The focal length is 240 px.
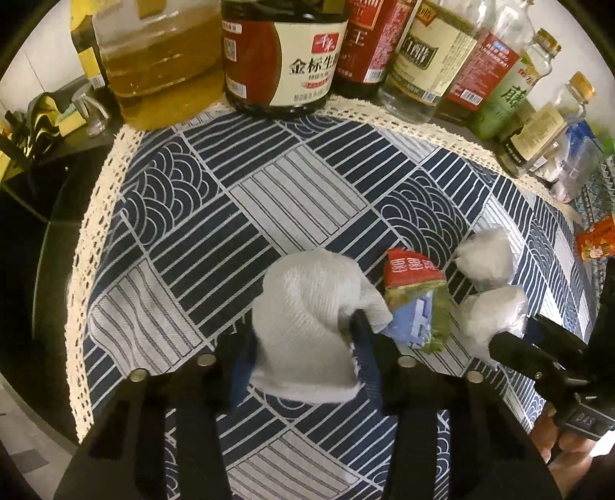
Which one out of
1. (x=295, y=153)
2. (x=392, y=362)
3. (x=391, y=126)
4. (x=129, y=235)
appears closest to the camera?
(x=392, y=362)

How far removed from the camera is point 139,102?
13.8 centimetres

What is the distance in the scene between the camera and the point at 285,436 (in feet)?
0.39

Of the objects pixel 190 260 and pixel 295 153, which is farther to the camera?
pixel 295 153

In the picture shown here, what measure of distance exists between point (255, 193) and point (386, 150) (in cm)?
12.3

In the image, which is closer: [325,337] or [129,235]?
[325,337]

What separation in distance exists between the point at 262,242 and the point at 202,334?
0.07 metres

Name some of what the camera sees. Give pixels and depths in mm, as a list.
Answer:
- torn red wrapper [411,273]: 143 mm
- crumpled paper towel [308,323]: 97 mm
- desk [215,215]: 152 mm

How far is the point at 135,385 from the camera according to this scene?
0.187ft

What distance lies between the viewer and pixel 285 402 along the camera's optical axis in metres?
0.13

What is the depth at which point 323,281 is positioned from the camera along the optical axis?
0.11 meters

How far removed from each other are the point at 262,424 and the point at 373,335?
3.74 inches

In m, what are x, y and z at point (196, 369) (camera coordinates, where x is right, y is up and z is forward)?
(-0.040, -0.040, 0.071)

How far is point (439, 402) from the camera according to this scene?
5.7 cm

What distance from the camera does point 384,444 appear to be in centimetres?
12.4

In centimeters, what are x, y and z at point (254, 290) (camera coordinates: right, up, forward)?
(-3.4, -2.1, 14.3)

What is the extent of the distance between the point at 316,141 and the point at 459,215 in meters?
0.14

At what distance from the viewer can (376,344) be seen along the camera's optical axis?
8.8 centimetres
